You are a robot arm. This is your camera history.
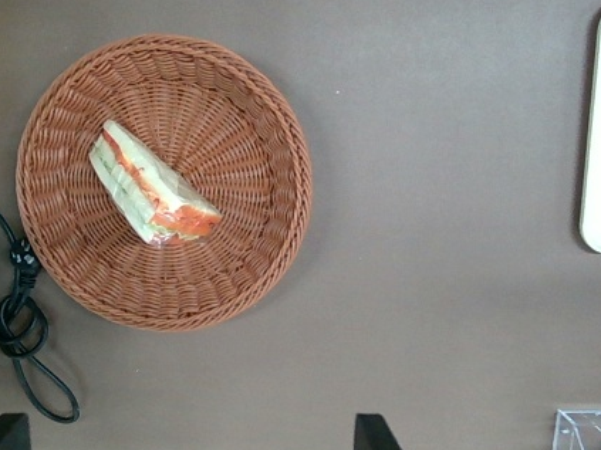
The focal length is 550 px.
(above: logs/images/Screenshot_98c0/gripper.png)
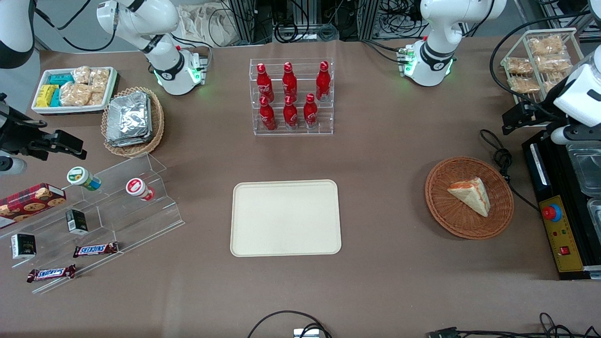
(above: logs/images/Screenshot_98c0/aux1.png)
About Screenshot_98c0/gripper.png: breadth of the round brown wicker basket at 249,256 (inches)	11.4
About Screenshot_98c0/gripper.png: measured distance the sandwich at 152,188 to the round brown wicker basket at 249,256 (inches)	5.9
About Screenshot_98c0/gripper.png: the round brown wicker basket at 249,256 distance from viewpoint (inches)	23.2
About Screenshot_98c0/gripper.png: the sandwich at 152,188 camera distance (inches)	19.1
